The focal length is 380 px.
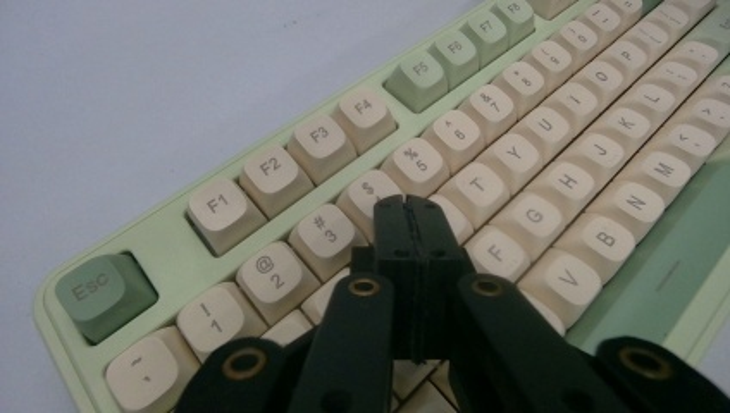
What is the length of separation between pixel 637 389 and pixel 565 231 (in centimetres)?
7.5

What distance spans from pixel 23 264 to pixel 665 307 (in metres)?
0.219

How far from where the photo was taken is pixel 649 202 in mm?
118

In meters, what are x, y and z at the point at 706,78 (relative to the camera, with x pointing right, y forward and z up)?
(0.142, 0.155, 0.054)

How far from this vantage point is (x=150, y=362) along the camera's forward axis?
91 millimetres

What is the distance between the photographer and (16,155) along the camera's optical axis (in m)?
0.169

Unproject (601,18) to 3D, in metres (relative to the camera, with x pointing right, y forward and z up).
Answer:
(0.102, 0.159, 0.081)

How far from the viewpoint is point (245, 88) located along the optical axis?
0.189m

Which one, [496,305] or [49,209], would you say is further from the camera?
[49,209]

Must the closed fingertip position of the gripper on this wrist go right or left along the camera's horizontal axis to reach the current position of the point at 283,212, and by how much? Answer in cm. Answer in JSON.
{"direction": "left", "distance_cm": 3.6}

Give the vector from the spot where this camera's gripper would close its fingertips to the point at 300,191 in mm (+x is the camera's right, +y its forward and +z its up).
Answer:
(-30, 7, 12)

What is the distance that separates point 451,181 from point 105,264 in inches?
4.05

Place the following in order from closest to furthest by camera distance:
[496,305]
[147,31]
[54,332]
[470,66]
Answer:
1. [496,305]
2. [54,332]
3. [470,66]
4. [147,31]

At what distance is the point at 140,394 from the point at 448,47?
14.7 centimetres

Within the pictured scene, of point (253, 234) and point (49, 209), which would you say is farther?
point (49, 209)

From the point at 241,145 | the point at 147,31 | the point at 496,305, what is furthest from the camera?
the point at 147,31

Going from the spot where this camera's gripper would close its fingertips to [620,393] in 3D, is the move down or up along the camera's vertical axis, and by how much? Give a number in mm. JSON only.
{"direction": "down", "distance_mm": 19}

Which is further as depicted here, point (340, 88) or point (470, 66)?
point (340, 88)

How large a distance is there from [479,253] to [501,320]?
0.051 m

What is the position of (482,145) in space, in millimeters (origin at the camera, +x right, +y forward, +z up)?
(41, 131, 22)

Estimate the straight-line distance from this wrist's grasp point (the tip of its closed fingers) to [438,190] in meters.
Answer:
0.022

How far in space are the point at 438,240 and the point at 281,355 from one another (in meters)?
0.039

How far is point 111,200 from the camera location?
6.16 inches

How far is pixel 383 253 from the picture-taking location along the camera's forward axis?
7.6 cm

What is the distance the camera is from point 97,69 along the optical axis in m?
0.198

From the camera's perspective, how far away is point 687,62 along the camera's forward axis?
152mm

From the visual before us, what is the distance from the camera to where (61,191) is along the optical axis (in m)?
0.159
